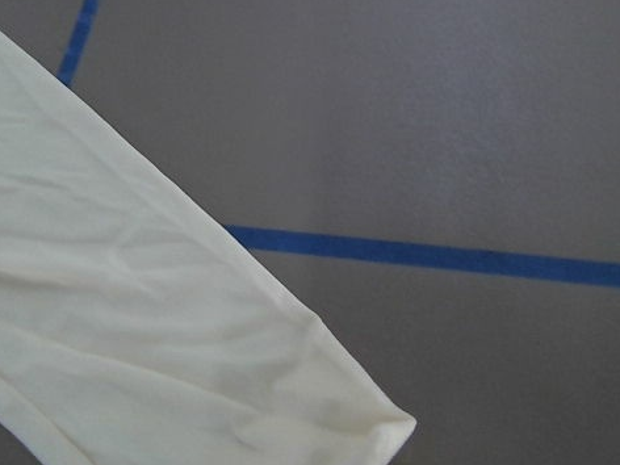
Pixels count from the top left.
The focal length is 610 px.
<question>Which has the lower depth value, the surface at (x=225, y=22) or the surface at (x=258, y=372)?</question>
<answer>The surface at (x=258, y=372).</answer>
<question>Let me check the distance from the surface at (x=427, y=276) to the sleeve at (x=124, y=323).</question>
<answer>133 mm.</answer>
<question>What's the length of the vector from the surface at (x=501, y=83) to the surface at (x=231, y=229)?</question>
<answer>143 mm.</answer>
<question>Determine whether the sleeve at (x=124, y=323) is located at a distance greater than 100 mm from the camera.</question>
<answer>Yes.</answer>
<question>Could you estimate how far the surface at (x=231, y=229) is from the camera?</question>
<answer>278 mm.</answer>
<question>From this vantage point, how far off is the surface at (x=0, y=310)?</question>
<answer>280 mm.</answer>
